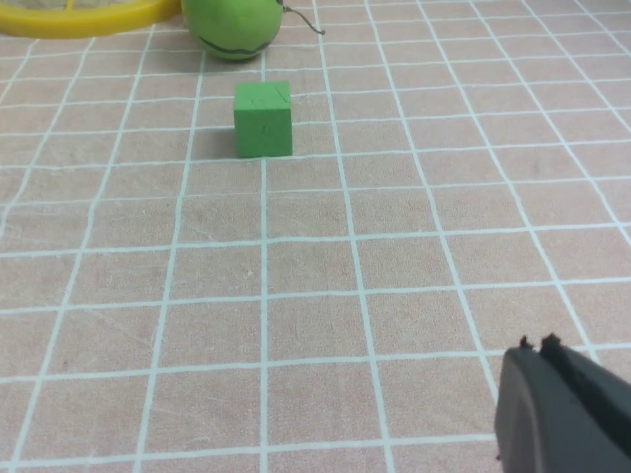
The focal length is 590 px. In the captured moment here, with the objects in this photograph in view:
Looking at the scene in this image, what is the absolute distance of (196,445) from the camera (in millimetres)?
234

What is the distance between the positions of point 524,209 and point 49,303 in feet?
0.841

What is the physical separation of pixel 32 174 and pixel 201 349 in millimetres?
181

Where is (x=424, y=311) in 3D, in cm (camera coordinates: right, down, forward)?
(5.2, 3.6, 28.4)

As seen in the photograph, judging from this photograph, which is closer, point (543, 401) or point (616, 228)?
point (543, 401)

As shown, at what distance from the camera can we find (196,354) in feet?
0.874

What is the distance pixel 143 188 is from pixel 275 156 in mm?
84

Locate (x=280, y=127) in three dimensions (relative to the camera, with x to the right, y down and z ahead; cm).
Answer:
(-2.1, -6.7, 36.6)

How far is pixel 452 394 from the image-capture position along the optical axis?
250 millimetres

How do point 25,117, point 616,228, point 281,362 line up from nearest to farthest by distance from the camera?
point 281,362 → point 616,228 → point 25,117

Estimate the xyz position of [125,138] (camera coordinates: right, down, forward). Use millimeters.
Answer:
(-126, -65, 395)

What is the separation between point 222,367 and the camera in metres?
0.261

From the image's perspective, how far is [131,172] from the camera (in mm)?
367

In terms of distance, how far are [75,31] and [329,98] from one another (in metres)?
0.236

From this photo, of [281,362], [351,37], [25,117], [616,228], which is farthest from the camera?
[351,37]

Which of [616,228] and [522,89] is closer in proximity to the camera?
[616,228]

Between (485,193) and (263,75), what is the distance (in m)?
0.202

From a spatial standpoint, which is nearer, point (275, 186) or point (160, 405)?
point (160, 405)

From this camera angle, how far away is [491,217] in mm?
334

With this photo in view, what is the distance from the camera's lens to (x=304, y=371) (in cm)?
25.9

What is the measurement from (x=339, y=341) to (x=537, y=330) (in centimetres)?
9.1

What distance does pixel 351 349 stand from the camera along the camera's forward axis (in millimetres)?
268

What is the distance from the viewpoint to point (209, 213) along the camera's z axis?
339 mm
